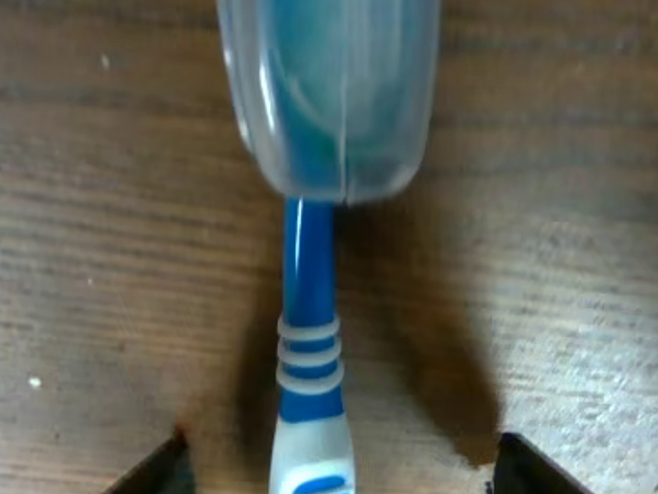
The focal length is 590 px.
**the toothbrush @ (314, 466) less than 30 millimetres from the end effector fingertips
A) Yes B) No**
A

